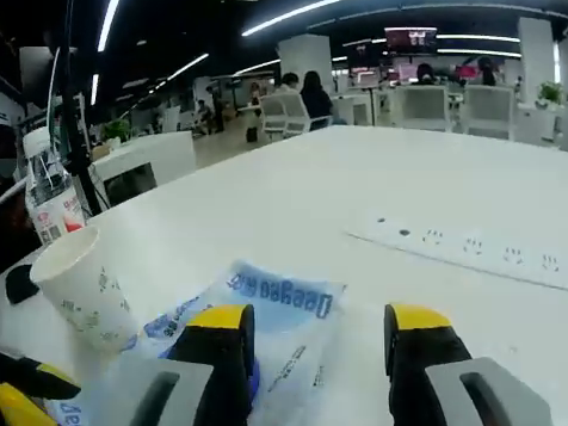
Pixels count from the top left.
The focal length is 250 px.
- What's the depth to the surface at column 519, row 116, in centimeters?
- The camera is separated from the surface at column 519, row 116 by 150.4 cm.
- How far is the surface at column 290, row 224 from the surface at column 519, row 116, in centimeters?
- Straight-line distance, the surface at column 290, row 224 to the surface at column 519, row 116: 272.0 cm.
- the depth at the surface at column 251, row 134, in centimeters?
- Looking through the camera, the surface at column 251, row 134 is about 416.9 cm away.
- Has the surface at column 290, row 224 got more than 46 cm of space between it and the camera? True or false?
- False.
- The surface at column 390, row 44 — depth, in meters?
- Measured from the camera, the surface at column 390, row 44 is 2.269 m away.
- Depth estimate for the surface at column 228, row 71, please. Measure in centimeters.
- In camera coordinates, the surface at column 228, row 71 has a depth of 454.6 cm.
